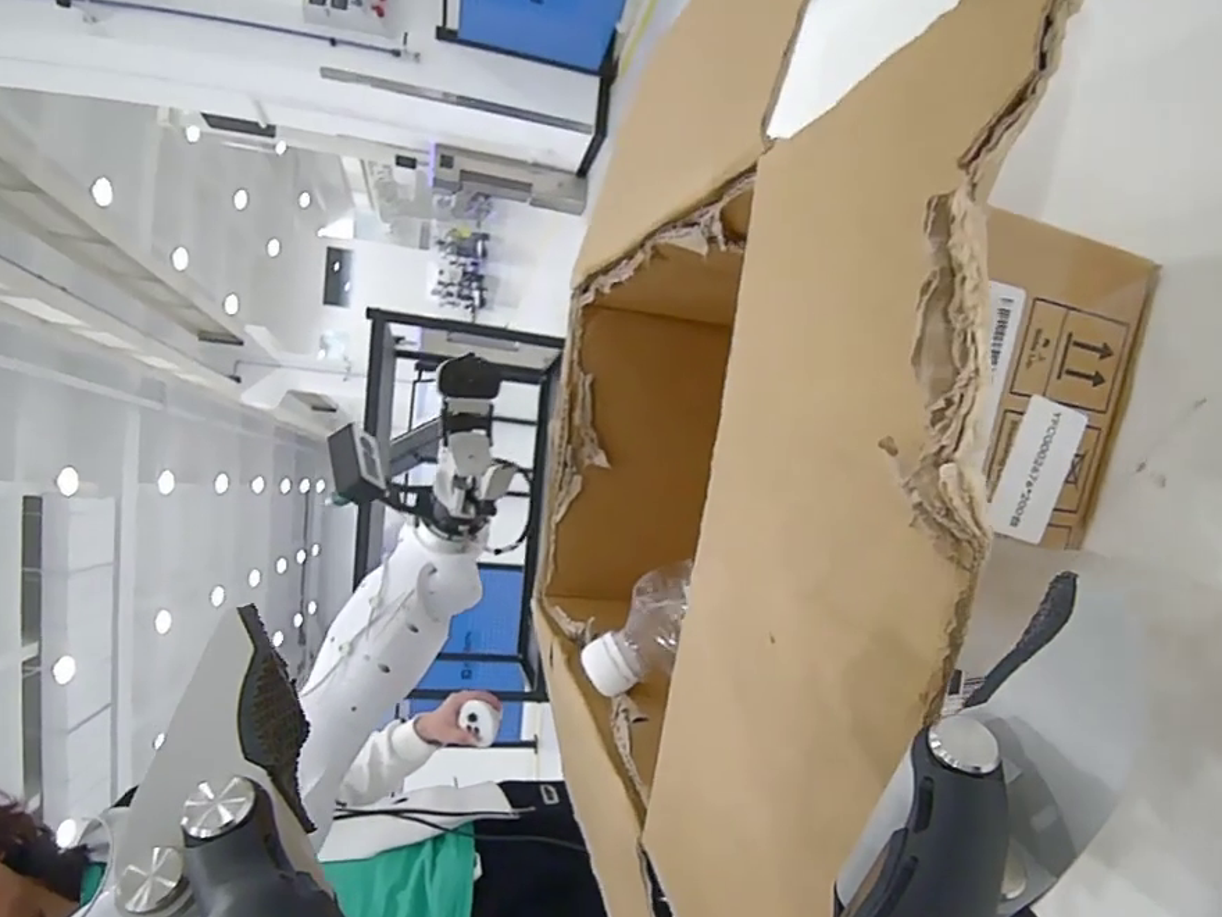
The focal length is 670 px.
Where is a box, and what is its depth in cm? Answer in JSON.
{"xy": [1065, 302], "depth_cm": 23.4}
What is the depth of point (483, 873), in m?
0.83
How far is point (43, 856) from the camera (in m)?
0.82
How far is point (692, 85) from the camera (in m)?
0.28
